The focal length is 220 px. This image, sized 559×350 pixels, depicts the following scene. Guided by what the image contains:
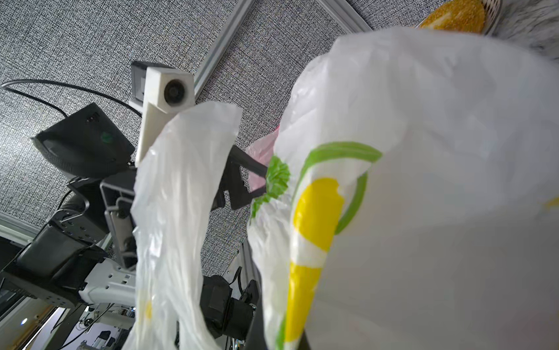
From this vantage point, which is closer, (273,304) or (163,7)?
(273,304)

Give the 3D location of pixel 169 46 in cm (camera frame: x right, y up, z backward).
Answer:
(-33.0, 35.8, -64.1)

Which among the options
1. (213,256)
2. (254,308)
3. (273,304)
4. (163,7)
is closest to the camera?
(273,304)

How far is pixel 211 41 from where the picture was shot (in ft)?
2.156

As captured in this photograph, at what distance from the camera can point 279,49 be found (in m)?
0.692

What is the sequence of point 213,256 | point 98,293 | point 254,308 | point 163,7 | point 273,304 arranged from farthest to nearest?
point 213,256, point 163,7, point 254,308, point 98,293, point 273,304

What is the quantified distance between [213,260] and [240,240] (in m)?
0.115

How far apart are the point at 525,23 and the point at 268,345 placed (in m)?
0.500

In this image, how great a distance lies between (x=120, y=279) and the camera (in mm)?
338

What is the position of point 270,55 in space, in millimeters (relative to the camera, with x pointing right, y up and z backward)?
(-29, 356, -693)

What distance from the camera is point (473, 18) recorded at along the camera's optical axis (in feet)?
1.104

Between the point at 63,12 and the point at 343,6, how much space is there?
791 millimetres

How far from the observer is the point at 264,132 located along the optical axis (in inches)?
29.60

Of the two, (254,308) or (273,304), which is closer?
(273,304)

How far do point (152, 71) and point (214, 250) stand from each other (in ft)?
2.244

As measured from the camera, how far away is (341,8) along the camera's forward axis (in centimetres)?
66.1

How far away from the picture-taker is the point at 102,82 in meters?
0.638

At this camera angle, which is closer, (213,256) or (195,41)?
(195,41)

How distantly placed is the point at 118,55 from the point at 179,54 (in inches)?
6.64

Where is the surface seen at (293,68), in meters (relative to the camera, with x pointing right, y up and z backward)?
(0.045, 0.327, -0.711)

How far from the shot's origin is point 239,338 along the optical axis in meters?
0.471

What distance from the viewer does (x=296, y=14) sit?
2.206 feet
